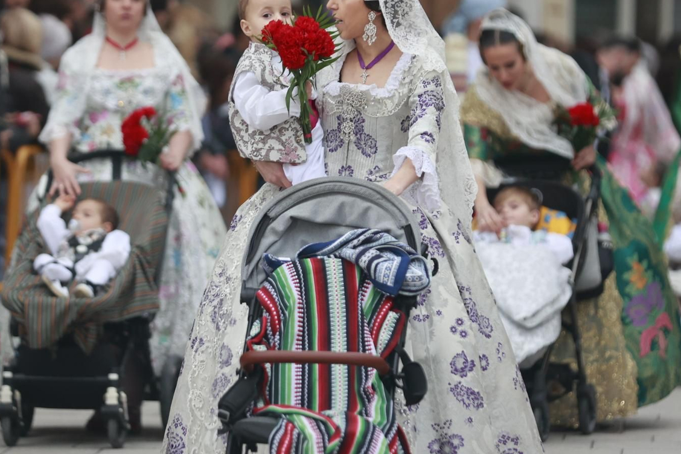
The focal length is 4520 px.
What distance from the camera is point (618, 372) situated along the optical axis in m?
20.2

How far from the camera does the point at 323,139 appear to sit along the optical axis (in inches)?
549

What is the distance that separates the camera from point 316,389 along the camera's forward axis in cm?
1216

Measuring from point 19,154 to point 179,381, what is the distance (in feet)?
37.2

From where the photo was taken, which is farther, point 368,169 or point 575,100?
point 575,100

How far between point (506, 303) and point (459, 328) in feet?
18.8

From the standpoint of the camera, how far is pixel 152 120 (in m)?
19.9

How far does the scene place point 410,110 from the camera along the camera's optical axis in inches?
536

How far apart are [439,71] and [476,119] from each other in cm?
638

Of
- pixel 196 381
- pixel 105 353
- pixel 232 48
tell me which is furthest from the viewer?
pixel 232 48

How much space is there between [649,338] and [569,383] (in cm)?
85

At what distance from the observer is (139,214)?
62.5 feet

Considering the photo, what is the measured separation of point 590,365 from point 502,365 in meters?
6.81

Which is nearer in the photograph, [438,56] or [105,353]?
[438,56]

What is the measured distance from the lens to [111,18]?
20075 mm

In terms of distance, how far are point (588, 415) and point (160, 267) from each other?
2037 mm

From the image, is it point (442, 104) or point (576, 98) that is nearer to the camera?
point (442, 104)

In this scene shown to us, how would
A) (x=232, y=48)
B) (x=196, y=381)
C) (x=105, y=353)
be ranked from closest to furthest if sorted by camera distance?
(x=196, y=381)
(x=105, y=353)
(x=232, y=48)

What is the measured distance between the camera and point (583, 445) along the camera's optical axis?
19179 mm

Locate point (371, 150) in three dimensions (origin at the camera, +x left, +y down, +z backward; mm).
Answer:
(-95, -235, -13786)

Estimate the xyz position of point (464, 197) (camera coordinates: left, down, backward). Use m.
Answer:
(-0.38, -0.09, -14.02)

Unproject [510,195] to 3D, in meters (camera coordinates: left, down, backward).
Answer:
(-0.74, -0.14, -19.73)

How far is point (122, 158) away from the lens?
19930 millimetres
